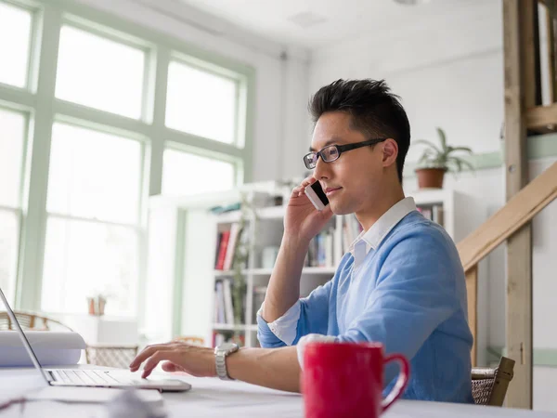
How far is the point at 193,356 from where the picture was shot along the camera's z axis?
1.22 meters

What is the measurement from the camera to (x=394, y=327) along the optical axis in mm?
1081

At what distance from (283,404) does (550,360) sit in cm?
264

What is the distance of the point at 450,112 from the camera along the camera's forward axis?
6461mm

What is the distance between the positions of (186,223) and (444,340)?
17.1 feet

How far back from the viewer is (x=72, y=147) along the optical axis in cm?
600

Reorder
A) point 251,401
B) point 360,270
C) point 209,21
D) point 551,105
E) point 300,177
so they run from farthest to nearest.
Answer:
point 209,21, point 300,177, point 551,105, point 360,270, point 251,401

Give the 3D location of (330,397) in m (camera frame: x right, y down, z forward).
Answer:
(0.05, 0.18, 0.65)

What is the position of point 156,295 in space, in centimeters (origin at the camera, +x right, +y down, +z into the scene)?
(-115, 82, 636)

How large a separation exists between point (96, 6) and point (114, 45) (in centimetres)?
43

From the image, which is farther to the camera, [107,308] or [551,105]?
[107,308]

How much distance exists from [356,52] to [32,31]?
3343mm

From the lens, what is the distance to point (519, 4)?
3461 mm

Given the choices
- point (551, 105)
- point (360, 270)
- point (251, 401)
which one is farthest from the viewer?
point (551, 105)

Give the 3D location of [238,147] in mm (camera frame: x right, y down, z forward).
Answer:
(-432, -661, 7238)

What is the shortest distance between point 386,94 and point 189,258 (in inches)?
191

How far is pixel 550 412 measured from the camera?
1.00 m

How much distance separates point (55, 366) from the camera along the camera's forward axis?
5.61ft

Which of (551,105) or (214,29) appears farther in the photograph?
(214,29)

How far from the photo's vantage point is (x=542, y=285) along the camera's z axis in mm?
3359

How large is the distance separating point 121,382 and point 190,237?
16.9ft

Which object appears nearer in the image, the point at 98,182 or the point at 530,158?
the point at 530,158

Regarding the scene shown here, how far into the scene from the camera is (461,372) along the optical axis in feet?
4.31
